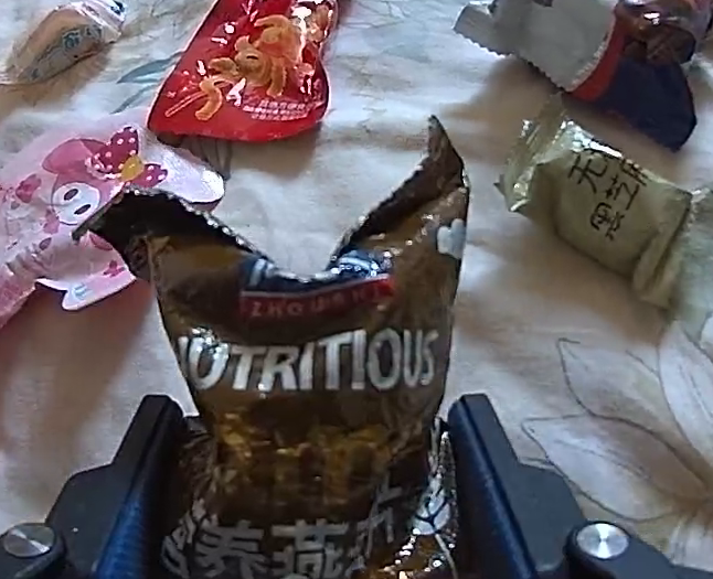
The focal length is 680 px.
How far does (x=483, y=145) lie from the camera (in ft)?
0.641

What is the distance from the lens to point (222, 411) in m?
0.092

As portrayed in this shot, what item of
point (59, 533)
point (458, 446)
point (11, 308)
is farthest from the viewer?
point (11, 308)

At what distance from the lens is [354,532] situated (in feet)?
0.312

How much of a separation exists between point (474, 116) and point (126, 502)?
6.19 inches

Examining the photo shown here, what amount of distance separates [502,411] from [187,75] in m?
0.160

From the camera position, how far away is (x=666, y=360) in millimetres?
154

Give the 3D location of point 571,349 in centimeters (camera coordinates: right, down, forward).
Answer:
(5.2, 1.5, 15.9)

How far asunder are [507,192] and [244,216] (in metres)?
0.075

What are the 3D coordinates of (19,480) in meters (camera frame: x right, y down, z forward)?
(-0.094, 0.056, 0.170)

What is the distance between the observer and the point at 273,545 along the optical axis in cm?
9.3

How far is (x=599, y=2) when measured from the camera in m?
0.177

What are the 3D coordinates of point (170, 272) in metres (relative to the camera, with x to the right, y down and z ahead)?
(-0.026, -0.002, 0.094)

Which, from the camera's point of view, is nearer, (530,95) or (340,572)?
(340,572)

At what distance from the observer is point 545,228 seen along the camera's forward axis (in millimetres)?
176

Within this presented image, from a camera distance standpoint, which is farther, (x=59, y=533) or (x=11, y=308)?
(x=11, y=308)

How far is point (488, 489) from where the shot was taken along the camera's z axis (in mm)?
93

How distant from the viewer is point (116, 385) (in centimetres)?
17.6

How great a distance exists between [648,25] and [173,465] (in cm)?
16.9

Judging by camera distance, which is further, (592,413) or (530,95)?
(530,95)

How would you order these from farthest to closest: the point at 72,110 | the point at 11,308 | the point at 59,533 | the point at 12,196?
the point at 72,110
the point at 12,196
the point at 11,308
the point at 59,533

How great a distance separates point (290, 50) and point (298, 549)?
18.1 centimetres

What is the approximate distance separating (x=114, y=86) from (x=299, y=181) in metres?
0.102
